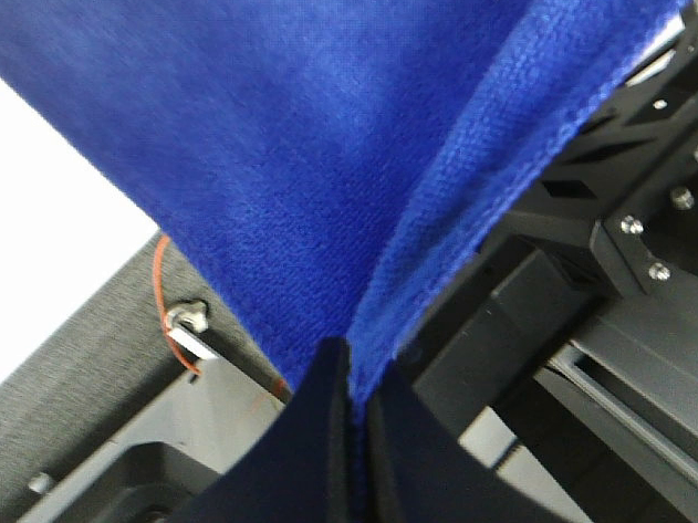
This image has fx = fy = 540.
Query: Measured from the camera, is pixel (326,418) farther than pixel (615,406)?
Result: no
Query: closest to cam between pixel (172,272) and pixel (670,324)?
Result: pixel (670,324)
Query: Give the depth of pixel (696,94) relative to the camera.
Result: about 13 in
